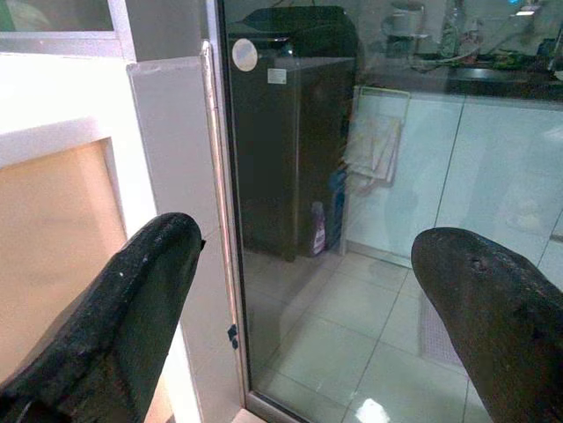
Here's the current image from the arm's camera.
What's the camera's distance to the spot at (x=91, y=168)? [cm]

50.7 centimetres

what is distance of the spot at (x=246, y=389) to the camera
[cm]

91.3 centimetres

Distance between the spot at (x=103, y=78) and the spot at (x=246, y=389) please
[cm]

78.7 centimetres

